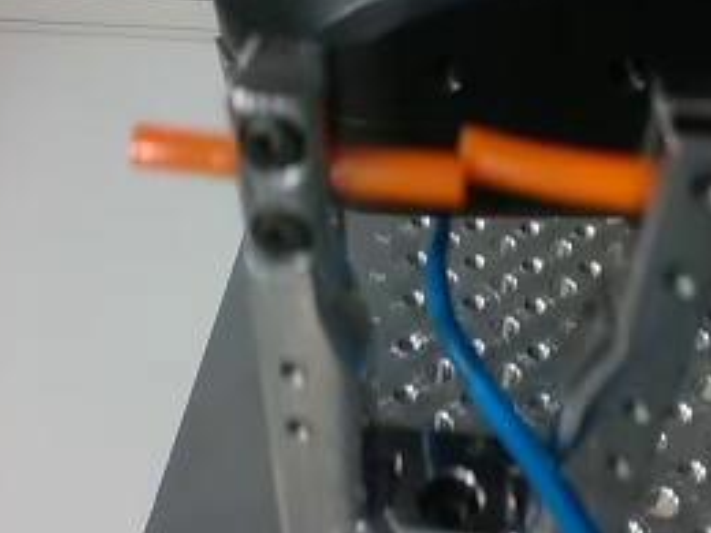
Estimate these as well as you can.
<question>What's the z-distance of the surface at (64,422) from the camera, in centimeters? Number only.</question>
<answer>24.3</answer>
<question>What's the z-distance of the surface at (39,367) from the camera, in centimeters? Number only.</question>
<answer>26.0</answer>
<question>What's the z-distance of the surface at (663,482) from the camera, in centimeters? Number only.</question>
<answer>21.8</answer>
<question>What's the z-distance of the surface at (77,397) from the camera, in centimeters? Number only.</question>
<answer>24.9</answer>
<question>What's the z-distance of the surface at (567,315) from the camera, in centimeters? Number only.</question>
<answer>26.4</answer>
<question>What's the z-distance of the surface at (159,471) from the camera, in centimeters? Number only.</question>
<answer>22.9</answer>
